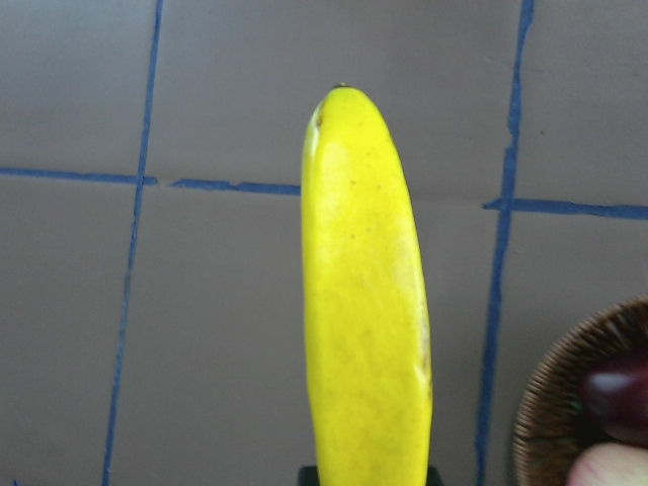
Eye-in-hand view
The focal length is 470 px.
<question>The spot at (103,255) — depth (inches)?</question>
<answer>22.0</answer>
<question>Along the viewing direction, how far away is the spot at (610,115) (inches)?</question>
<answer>13.8</answer>
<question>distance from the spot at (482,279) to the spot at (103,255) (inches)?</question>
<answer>16.9</answer>
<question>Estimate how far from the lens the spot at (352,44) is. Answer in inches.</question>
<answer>17.4</answer>
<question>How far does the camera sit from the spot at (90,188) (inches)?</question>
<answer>22.6</answer>
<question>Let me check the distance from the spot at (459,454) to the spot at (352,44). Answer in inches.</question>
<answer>14.7</answer>
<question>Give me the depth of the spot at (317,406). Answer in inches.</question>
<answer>5.0</answer>
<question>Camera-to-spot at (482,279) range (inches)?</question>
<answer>15.0</answer>
